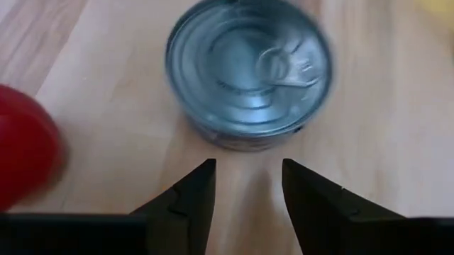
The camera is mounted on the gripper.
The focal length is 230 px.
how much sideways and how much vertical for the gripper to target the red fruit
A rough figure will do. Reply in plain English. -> In the wrist camera view, aligning the jaws with the red fruit takes a move of 0.09 m left and 0.02 m up.
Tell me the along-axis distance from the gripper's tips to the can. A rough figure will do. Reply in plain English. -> Only counting the approach direction, the can is forward of the fingertip plane by 0.02 m.
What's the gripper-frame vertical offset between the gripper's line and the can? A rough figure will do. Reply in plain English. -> The TCP, moving up or down in the tool frame to center on the can, needs to go 0.04 m up.
